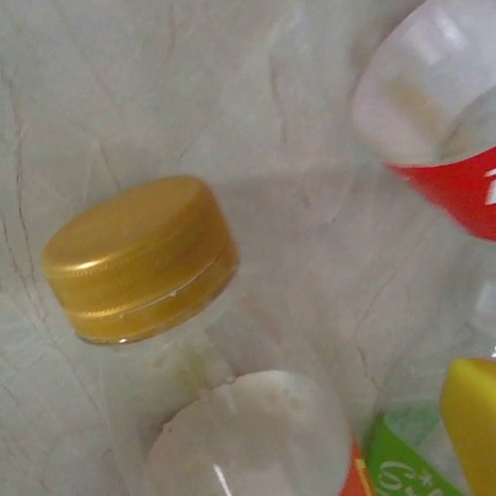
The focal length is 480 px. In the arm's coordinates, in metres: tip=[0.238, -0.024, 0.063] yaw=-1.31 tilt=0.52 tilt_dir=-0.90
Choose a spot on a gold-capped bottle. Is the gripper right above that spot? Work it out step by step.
Gold-capped bottle: pixel (140, 257)
Spot straight below the gripper: (120, 293)
Error right in the image ≈ -0.010 m (measured parallel to the ground, though from here the point appears right of the landing spot)
Error up in the image ≈ 0.025 m
Image right, in the arm's axes = (cos(yaw), sin(yaw)) = (cos(-1.31), sin(-1.31)) = (0.258, -0.966)
Image up, in the arm's axes = (-sin(yaw), cos(yaw)) = (0.966, 0.258)
Move = error right · image right + error up · image up = -0.010 · (0.258, -0.966) + 0.025 · (0.966, 0.258) = (0.022, 0.016) m
Target = tip + move = (0.238, -0.024) + (0.022, 0.016) = (0.260, -0.008) m
Length of the move = √(0.022² + 0.016²) = 0.027 m
Lined up (within 0.02 m)? 0.027 ≥ 0.02, so no
